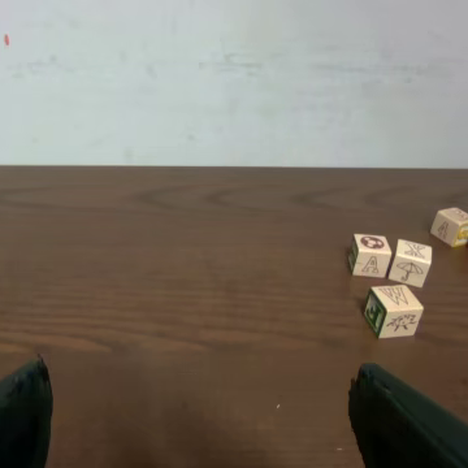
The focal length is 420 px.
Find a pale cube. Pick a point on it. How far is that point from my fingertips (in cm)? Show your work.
Where the fingertips would meet: pixel (197, 384), depth ≈ 9.5 cm
Pale cube: pixel (394, 311), depth ≈ 31.4 cm
Forward = object depth - fingertip depth = 31.4 - 9.5 = 21.9 cm
Right of the fingertips ≈ 14.5 cm
Down from the fingertips ≈ 2.3 cm
Distance = √(forward² + right² + down²) = √(21.9² + 14.5² + 2.3²) = 26.4 cm
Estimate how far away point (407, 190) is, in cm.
55.3
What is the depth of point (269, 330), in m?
0.33
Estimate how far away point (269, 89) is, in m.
0.55
